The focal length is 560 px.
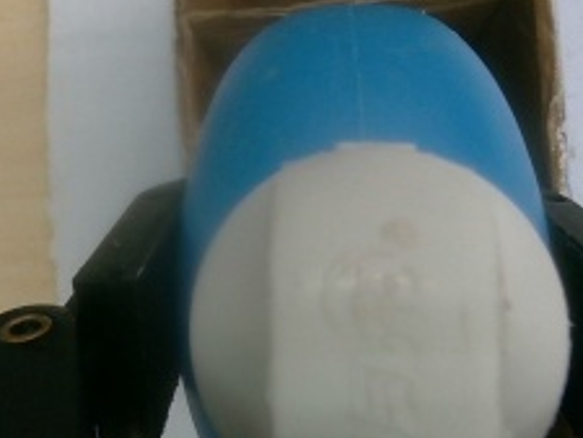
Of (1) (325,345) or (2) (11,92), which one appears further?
(2) (11,92)

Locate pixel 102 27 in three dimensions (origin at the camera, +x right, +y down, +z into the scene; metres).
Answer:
(-0.114, -0.116, 0.336)

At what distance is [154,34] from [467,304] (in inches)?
12.37

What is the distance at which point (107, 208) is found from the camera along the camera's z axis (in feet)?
1.086

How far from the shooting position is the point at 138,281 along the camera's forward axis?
7.5cm

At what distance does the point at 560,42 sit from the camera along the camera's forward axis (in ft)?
0.991

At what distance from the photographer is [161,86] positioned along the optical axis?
1.076 feet

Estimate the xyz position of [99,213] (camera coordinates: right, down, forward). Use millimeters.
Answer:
(-113, -3, 332)

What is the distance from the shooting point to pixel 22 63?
354mm

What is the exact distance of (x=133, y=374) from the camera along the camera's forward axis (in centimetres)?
7.8

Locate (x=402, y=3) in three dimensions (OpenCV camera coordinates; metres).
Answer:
(0.031, -0.060, 0.154)

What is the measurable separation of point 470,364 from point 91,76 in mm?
327

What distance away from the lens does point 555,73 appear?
0.143 metres

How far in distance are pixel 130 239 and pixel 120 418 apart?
25 millimetres

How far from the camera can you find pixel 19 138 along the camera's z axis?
1.153 feet

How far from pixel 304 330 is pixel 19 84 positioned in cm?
35.7

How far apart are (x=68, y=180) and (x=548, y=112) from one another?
27.8 centimetres

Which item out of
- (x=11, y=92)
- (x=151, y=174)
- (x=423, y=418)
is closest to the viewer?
(x=423, y=418)

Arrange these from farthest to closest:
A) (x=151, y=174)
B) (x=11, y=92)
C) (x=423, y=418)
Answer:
(x=11, y=92)
(x=151, y=174)
(x=423, y=418)

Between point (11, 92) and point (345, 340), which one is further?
point (11, 92)

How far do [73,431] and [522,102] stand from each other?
142mm

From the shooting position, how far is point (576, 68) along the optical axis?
300 millimetres

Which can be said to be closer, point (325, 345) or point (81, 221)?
point (325, 345)
